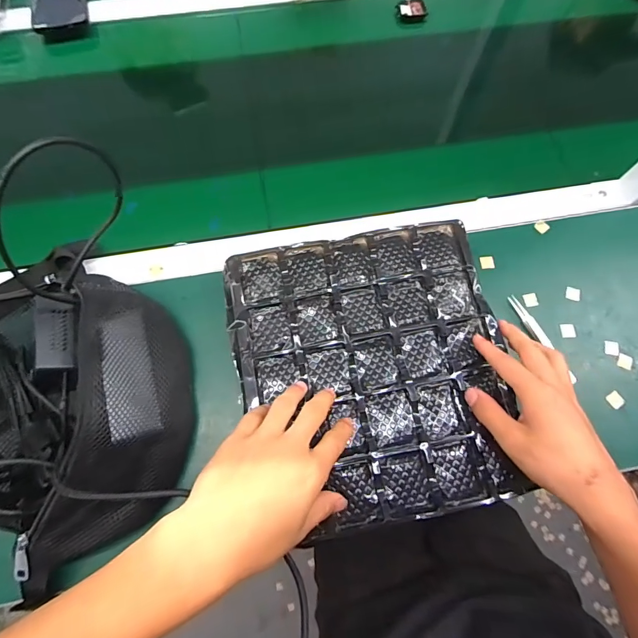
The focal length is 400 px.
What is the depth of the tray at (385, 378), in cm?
39.9
